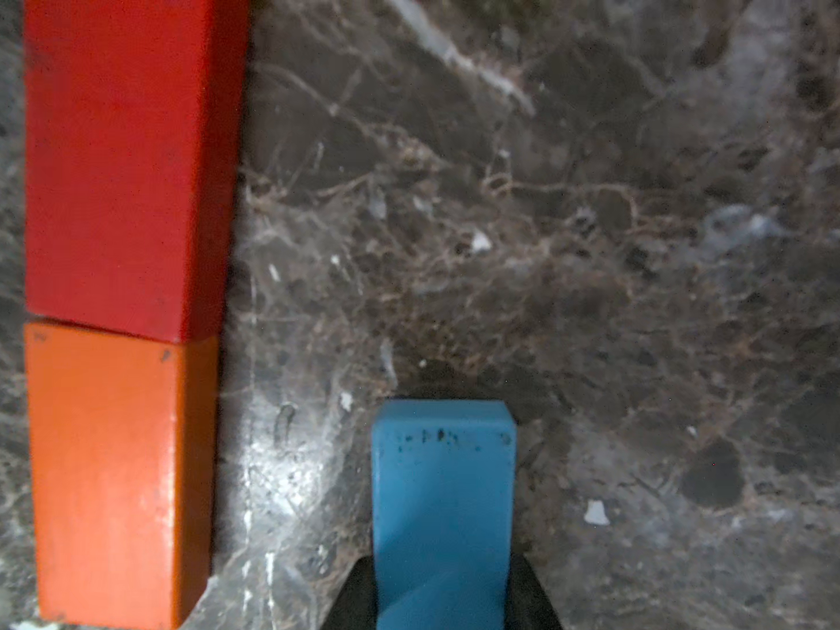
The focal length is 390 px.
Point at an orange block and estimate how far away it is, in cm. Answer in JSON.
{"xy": [123, 394], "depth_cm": 7.4}
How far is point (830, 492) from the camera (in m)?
0.097
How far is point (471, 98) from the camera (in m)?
0.078
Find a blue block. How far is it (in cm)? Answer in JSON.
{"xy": [441, 444], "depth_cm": 7.7}
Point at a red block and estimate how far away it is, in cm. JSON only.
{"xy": [135, 68], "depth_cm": 6.4}
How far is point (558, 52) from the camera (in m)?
0.077
